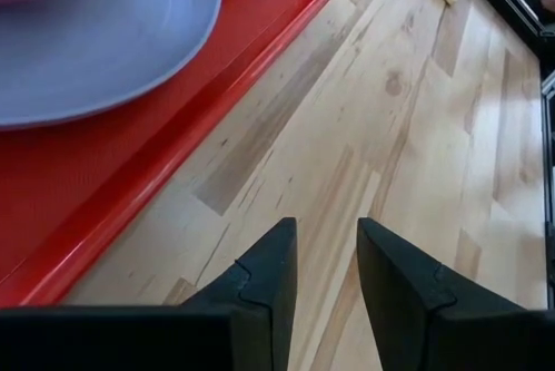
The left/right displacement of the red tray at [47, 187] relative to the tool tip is 4.9 inches left.
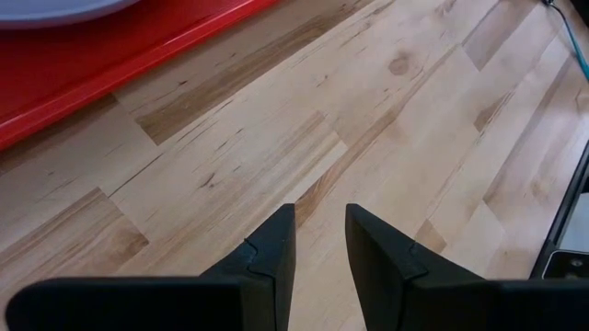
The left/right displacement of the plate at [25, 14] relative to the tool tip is 5.5 inches left.
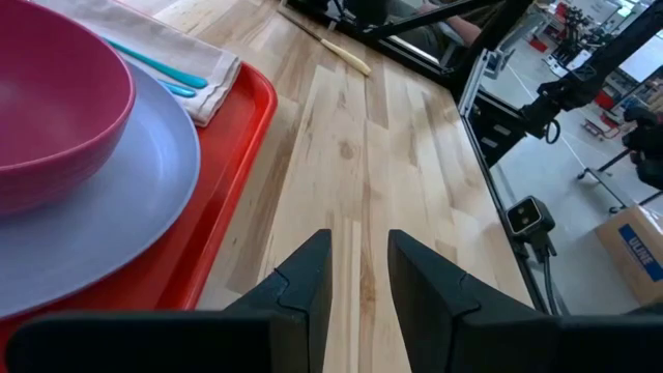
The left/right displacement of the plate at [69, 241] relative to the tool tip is 7.0 inches left.
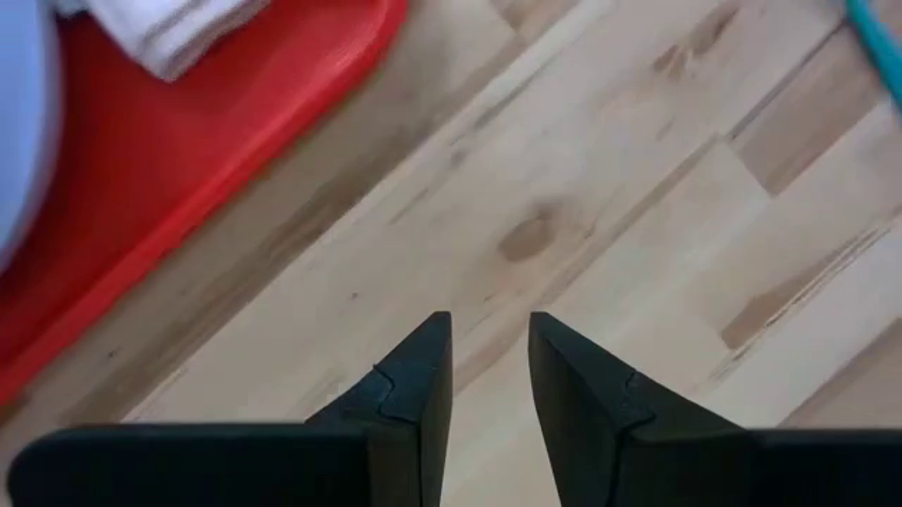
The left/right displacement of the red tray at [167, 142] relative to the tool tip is 5.6 inches left.
